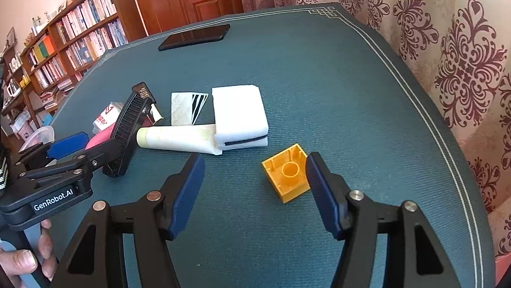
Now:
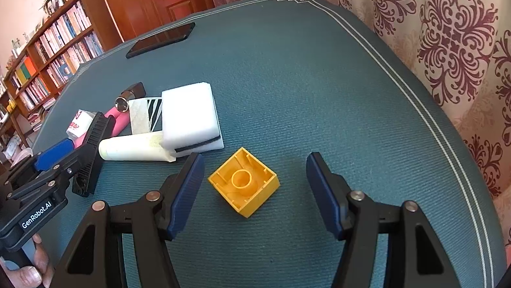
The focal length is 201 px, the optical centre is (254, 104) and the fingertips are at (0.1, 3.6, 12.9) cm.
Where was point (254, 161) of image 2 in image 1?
[303, 157]
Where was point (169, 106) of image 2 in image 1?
[220, 103]
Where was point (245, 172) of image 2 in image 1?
[294, 164]
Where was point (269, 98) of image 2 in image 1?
[308, 106]
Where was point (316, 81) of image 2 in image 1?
[348, 94]
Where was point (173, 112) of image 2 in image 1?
[225, 109]
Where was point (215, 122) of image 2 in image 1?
[265, 122]
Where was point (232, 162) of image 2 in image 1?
[284, 154]
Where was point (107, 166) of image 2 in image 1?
[143, 154]
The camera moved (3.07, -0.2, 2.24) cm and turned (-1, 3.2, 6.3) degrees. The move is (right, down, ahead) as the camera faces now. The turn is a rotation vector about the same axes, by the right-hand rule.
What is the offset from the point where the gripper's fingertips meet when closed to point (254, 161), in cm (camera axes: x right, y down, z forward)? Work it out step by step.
In image 1: (303, 157)
Lens distortion: small
With the camera's turn undone = (303, 157) rotated by (1, -3.2, -6.3) degrees = (296, 148)
Disparity in x = 296 − 254 = 42 px
Pixels from centre = 296 − 254 = 42 px
Depth = (focal length × move right − pixels from centre × move ahead) ÷ disparity = (201 × 3.07 − 42 × 2.24) ÷ 42 = (617.07 − 94.08) ÷ 42 = 522.99 ÷ 42 = 12.5 cm
Right of the camera = (x − centre x) × depth ÷ focal length = (254 − 254) × 12.5 ÷ 201 = 0.0 cm
Down from the camera = (y − centre y) × depth ÷ focal length = (161 − 104) × 12.5 ÷ 201 = 3.5 cm
Offset = (right, down, depth) − fingertips = (0.0, 3.5, 12.5) − (0.1, 3.6, 12.9) = (-0.1, -0.1, -0.4) cm
Between the fingers? yes
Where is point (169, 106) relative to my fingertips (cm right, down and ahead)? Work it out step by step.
In image 1: (220, 103)
Lens distortion: too large to triangulate
Depth by eye ≈ 16.0 cm
Right of the camera ≈ -7.3 cm
Down from the camera ≈ 0.1 cm
Offset = (right, down, depth) − fingertips = (-7.3, 0.1, 16.0) − (0.1, 3.6, 12.9) = (-7.4, -3.5, 3.1) cm
Between the fingers? no
